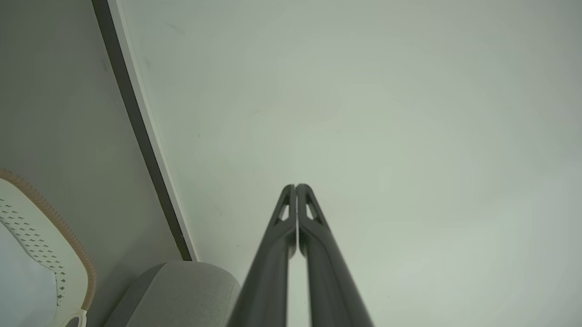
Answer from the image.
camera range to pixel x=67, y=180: 0.46m.
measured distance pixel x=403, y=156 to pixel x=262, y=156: 0.43m.
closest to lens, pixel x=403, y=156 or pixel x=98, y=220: Pixel x=98, y=220.
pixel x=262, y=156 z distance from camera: 0.68m.
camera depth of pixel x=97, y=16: 0.50m.
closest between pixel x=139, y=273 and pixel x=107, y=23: Pixel x=107, y=23.
